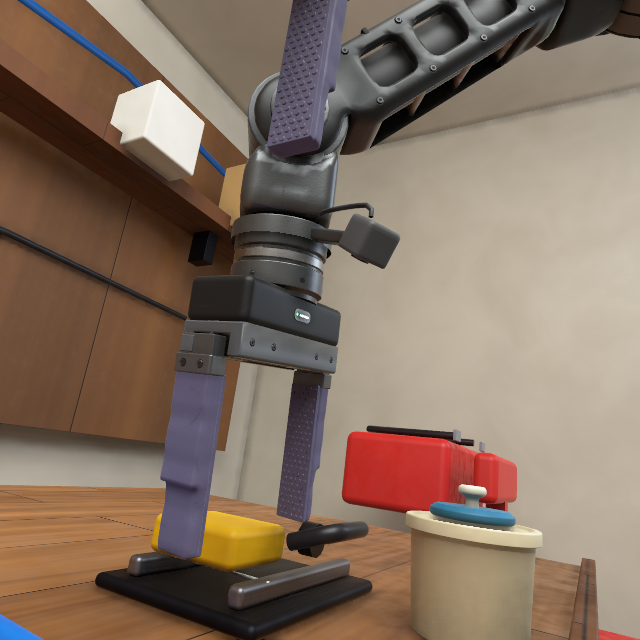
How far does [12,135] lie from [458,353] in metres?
1.74

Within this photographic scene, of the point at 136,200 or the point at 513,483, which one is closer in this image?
the point at 513,483

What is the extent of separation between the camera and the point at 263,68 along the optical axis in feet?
7.15

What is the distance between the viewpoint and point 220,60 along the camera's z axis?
2165 millimetres

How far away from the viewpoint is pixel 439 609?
0.31 m

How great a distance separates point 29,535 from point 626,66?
8.037 feet

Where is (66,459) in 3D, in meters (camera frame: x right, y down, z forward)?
(-0.840, 0.462, 1.585)

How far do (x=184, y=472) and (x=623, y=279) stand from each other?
2008 millimetres

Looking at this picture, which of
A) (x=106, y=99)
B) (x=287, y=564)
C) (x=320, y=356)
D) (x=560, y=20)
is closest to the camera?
(x=320, y=356)

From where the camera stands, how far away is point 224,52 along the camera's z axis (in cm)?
211.9

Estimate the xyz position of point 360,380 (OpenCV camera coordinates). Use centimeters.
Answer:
(18.8, 28.0, 221.6)

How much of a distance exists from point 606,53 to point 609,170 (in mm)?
448

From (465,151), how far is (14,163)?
1886 mm

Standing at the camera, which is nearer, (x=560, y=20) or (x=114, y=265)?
(x=560, y=20)

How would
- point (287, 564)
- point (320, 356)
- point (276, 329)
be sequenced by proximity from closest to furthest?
point (276, 329) → point (320, 356) → point (287, 564)

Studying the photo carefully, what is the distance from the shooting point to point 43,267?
4.630ft

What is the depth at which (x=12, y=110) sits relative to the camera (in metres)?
1.25

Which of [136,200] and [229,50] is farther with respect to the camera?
[229,50]

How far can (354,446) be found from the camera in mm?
1356

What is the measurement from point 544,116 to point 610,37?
1.312ft

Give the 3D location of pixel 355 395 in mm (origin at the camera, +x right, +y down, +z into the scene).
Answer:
(164, 348, 2205)

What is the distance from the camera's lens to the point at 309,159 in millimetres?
315

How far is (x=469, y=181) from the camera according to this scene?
2.27 metres
